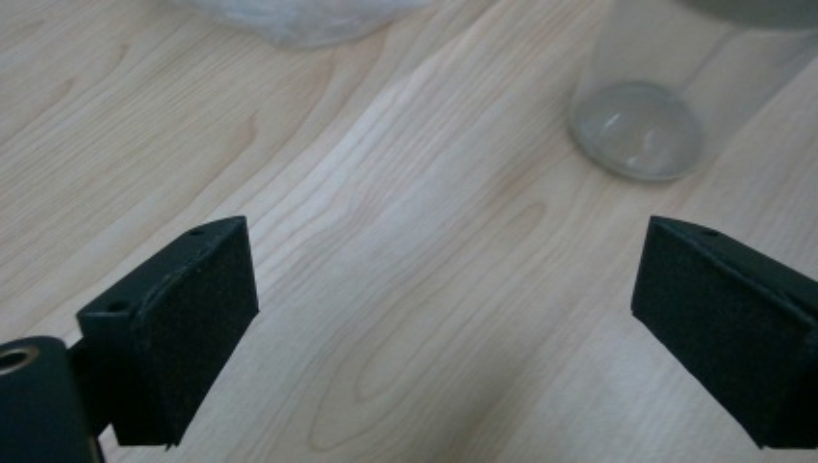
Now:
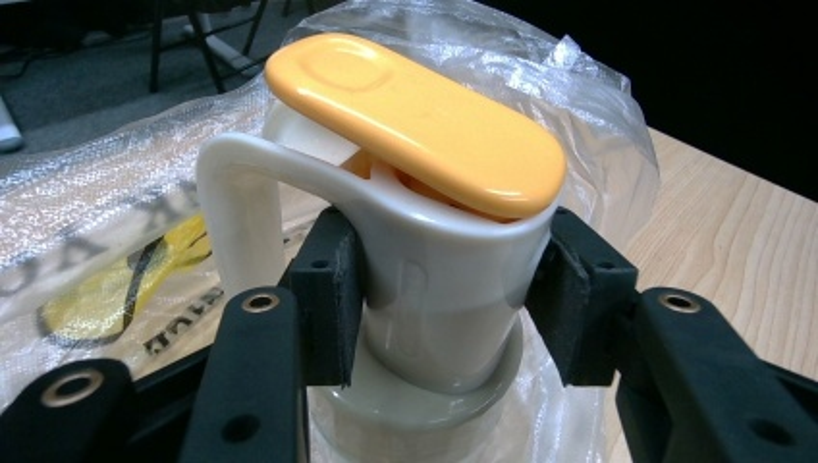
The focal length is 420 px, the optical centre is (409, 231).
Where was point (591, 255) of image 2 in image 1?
on the gripper
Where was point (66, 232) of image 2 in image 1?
out of view
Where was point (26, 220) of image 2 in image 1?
out of view
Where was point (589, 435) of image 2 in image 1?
out of view
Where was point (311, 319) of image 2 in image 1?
on the gripper
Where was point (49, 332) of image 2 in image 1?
out of view
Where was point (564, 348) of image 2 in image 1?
on the gripper
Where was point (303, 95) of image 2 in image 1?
out of view
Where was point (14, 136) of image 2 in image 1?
out of view
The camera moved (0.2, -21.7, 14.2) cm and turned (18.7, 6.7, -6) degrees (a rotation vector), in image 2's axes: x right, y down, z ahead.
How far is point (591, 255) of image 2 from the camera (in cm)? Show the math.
Same point in image 1: it moves with the camera, so can't triangulate
Depth ≈ 8.1 cm
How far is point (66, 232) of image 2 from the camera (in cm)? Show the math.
Same point in image 1: out of view, so can't triangulate
Depth ≈ 14.5 cm
